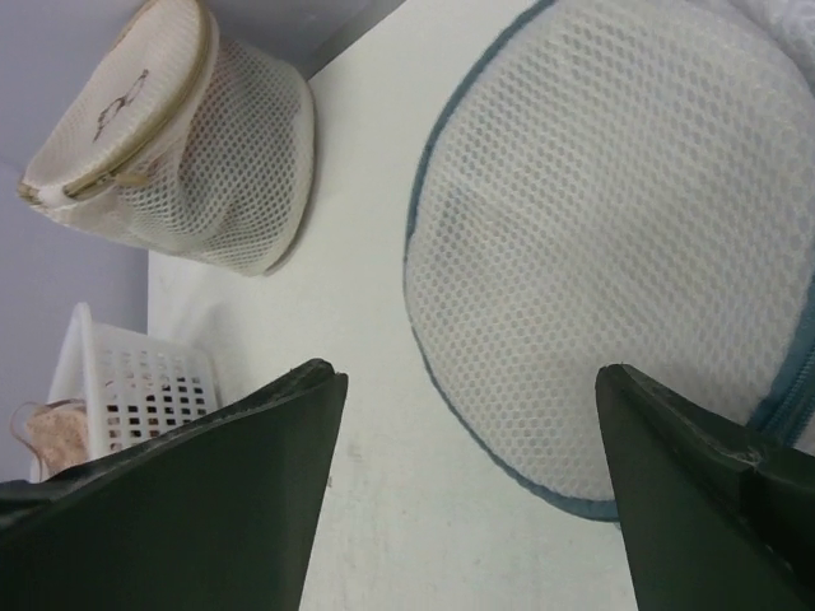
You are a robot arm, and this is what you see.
<question>Hey, in this wrist-cam shot, is the white perforated basket located at 139,376 down or up from the laundry bag located at 170,168?</question>
<answer>down</answer>
<question>quick one: does the laundry bag located at 170,168 have to move left or right to line up with the gripper?</question>
<answer>right</answer>
<question>moving the gripper 40 cm forward: do the fingertips end up short of the laundry bag located at 170,168? Write 1 for yes and 0 for no.</question>
<answer>0</answer>
<question>State which way the white perforated basket located at 139,376 must move sideways for it to be horizontally centred in the photo.</question>
<answer>right</answer>
